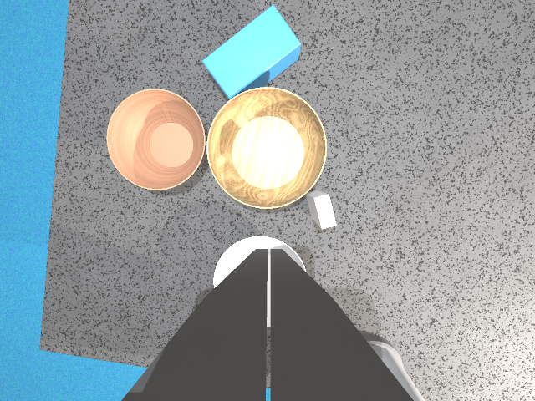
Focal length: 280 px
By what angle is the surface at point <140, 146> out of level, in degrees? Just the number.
55
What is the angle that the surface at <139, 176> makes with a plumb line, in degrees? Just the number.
26
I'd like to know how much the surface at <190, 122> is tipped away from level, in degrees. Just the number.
57
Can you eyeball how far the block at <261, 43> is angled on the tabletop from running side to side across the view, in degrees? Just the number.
36
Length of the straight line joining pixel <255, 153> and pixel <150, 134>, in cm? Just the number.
16
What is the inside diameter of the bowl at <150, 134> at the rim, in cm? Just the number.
13
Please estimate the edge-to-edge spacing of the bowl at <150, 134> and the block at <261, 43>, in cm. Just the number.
4
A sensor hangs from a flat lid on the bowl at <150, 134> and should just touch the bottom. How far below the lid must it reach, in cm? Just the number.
5
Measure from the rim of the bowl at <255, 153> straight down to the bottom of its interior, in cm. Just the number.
6
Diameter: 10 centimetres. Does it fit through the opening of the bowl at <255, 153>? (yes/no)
yes
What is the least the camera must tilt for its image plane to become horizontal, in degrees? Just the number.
5
